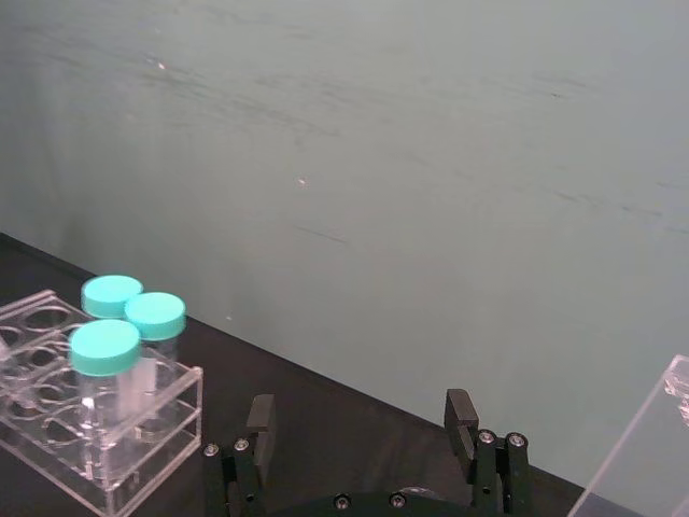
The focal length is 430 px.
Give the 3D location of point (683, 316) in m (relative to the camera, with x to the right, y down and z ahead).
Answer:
(0.481, 0.079, 0.594)

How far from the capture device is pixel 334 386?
0.401 metres

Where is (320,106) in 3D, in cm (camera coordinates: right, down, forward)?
(-3.7, -25.0, 68.8)

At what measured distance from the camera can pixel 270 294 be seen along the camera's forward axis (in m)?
0.877

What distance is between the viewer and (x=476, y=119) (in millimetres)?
604

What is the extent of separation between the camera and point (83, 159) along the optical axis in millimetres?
939

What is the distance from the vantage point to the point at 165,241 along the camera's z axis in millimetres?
937

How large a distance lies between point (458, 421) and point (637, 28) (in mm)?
575

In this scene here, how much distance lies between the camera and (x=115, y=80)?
0.823 m

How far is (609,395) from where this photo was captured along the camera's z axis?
0.683 metres

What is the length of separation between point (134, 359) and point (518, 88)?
22.24 inches

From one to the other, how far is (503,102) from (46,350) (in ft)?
1.955

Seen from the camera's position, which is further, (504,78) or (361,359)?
(361,359)

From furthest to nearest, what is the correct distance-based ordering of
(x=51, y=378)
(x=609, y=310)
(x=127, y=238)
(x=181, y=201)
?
(x=127, y=238)
(x=181, y=201)
(x=609, y=310)
(x=51, y=378)

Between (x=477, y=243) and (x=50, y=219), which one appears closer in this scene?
(x=477, y=243)

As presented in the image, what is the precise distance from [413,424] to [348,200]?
17.20 inches

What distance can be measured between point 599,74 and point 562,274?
0.911ft

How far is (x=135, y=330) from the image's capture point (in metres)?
0.238

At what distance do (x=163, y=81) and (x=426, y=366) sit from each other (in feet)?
2.390

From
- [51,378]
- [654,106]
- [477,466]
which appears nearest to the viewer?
[477,466]

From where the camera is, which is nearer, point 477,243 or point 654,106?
point 654,106

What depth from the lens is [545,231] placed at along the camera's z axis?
2.048 feet

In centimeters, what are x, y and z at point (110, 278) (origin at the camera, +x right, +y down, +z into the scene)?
(-15.3, 1.2, 27.8)
